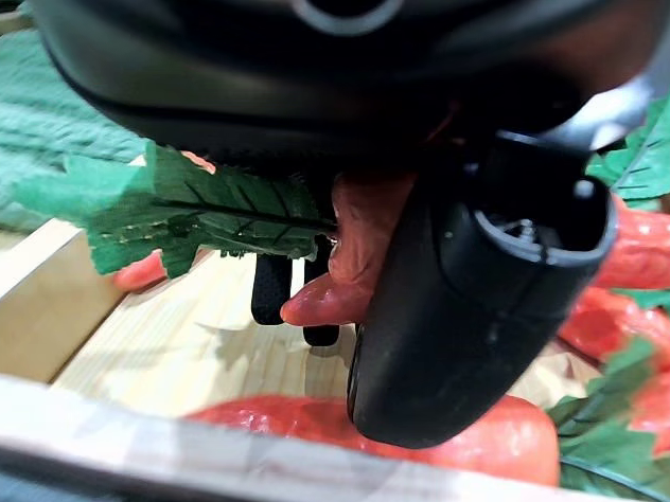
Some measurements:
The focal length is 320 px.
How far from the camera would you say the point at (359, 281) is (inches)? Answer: 3.0 inches
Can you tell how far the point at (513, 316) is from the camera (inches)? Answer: 1.8 inches
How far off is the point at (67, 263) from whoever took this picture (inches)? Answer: 5.2 inches
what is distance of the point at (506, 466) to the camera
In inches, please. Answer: 3.5 inches
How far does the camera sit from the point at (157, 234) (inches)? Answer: 3.3 inches
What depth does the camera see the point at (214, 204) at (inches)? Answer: 3.0 inches
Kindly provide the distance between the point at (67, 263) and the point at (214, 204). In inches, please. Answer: 3.7 inches
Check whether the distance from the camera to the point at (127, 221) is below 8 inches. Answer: yes
